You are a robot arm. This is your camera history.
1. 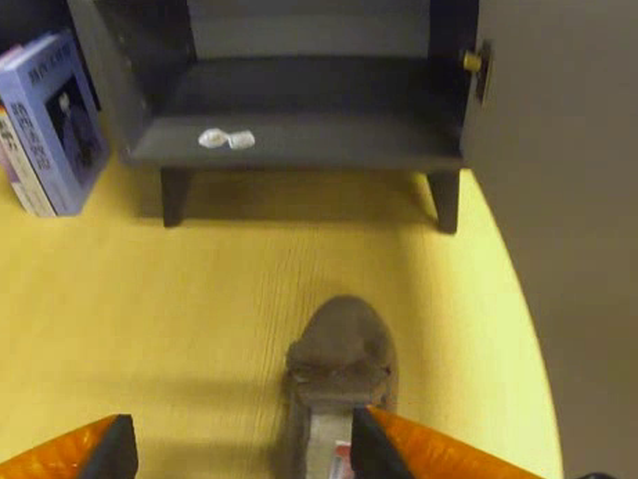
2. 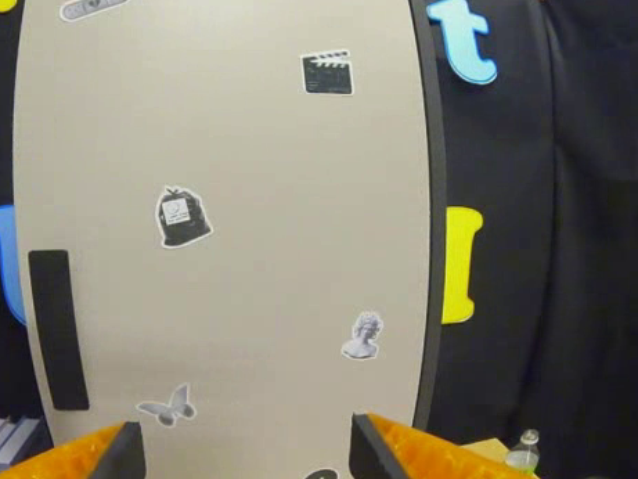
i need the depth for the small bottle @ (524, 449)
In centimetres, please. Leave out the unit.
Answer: 59.9
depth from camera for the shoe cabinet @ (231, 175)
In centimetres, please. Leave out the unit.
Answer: 32.2
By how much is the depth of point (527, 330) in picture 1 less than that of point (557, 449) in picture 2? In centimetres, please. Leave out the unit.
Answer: 57.6
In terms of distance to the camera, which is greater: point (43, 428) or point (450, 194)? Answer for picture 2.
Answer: point (450, 194)
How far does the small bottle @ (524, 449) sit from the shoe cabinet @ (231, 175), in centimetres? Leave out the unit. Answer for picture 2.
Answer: 65.0
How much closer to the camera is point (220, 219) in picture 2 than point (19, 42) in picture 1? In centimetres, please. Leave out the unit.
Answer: 29.1
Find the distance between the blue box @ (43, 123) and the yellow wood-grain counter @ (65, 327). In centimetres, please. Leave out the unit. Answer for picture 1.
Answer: 26.7
